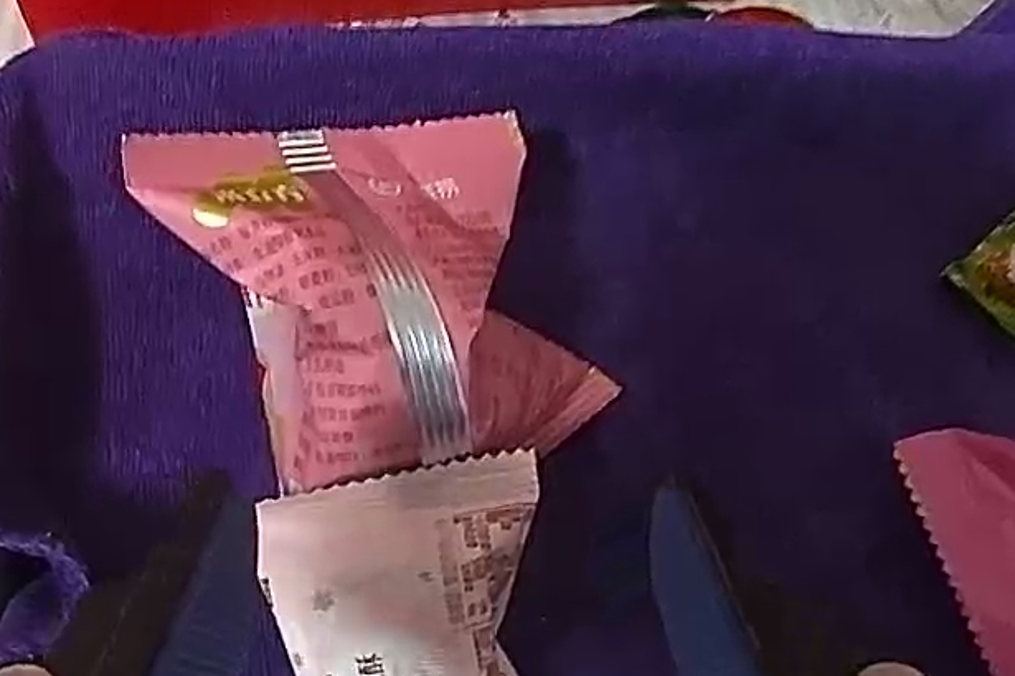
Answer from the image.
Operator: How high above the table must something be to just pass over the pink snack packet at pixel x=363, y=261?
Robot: It reaches 66 mm.
